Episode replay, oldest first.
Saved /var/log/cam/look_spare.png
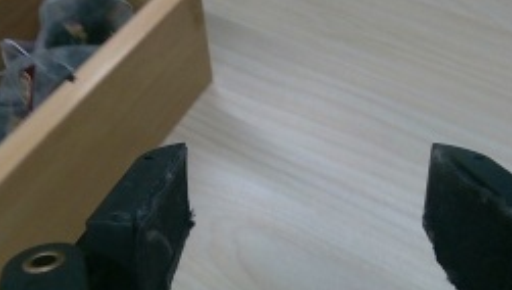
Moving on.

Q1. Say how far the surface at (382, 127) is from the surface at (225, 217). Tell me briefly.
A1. Estimated: 10.7 cm.

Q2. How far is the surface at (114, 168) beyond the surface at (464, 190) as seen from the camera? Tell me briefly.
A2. 14.4 cm.

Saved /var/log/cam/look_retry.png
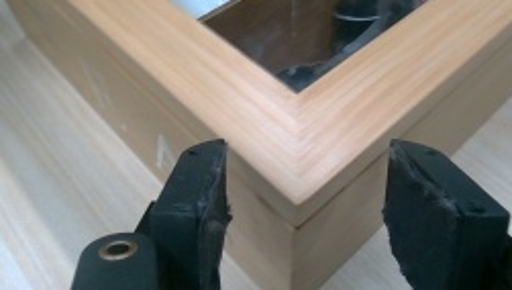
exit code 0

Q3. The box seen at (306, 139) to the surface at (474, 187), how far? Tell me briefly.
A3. 4.2 cm

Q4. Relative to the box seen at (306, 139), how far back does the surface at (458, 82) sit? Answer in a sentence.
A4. The surface at (458, 82) sits 2.4 cm further back.

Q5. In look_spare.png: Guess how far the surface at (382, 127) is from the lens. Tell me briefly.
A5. Estimated at 26.1 cm.

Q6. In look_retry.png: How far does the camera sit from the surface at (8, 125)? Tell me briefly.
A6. Depth: 23.1 cm.

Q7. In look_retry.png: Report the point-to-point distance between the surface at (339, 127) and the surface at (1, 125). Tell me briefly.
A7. Roughly 19.4 cm in a straight line.

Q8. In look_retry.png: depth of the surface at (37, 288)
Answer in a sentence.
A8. The camera is 17.8 cm from the surface at (37, 288).

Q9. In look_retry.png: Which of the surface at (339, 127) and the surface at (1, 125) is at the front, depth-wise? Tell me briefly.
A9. Looks like the surface at (339, 127).

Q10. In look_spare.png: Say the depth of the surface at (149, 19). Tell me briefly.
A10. Approximately 20.7 cm.

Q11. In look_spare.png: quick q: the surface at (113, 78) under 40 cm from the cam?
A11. yes

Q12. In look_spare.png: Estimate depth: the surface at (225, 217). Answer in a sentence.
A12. I'd say 23.2 cm.

